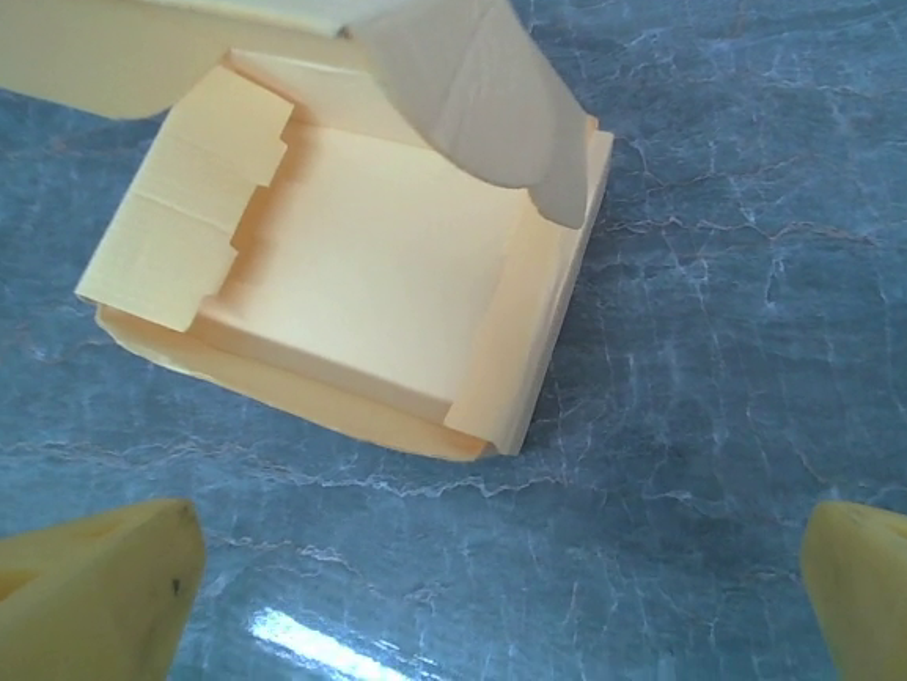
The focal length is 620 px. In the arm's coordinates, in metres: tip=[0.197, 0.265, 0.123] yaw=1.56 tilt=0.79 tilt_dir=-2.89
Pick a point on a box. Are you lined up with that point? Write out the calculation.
Box: pixel (368, 272)
Going straight down, the gripper lands at: (587, 508)
Offset right in the image ~ -0.078 m
Offset up in the image ~ 0.083 m
Image right, in the arm's axes = (cos(yaw), sin(yaw)) = (cos(1.56), sin(1.56)) = (0.011, 1.000)
Image up, in the arm's axes = (-sin(yaw), cos(yaw)) = (-1.000, 0.011)
Move = offset right * image right + offset up * image up = -0.078 * (0.011, 1.000) + 0.083 * (-1.000, 0.011) = (-0.084, -0.077) m
Goal = tip + move = (0.197, 0.265) + (-0.084, -0.077) = (0.113, 0.188) m
Distance to move = sqrt((-0.084)**2 + (-0.077)**2) = 0.114 m
Lined up (within 0.02 m)? 0.114 >= 0.02, so no
